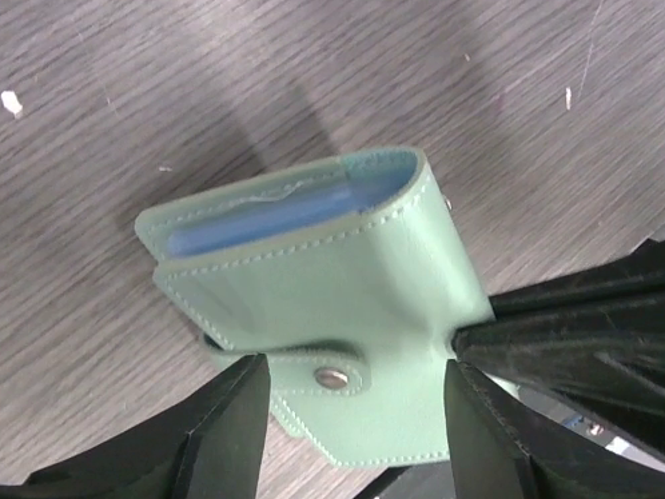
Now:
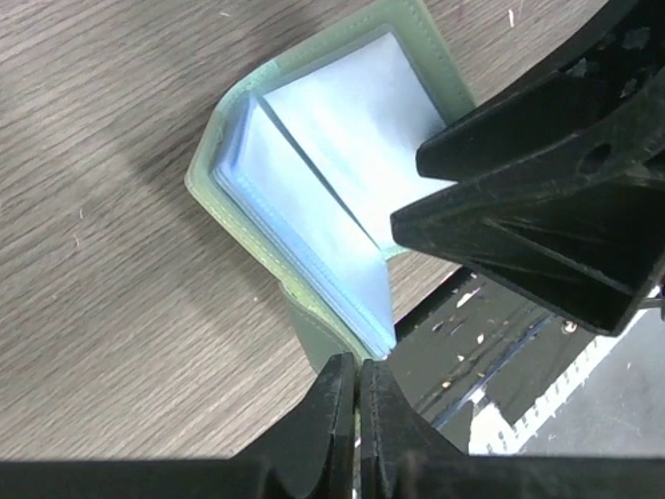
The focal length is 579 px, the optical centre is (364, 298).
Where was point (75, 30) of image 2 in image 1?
out of view
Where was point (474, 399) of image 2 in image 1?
out of view
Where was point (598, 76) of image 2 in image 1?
moved
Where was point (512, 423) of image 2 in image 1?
out of view
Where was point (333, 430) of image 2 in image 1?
on the gripper
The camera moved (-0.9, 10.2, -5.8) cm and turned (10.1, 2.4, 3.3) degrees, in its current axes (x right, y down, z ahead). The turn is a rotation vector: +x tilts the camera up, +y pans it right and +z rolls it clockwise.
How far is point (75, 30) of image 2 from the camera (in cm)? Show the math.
Match in image 1: out of view, so can't triangulate
Estimated depth ~ 18.9 cm
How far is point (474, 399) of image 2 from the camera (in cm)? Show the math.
Match in image 1: out of view, so can't triangulate
Estimated depth ~ 33.4 cm
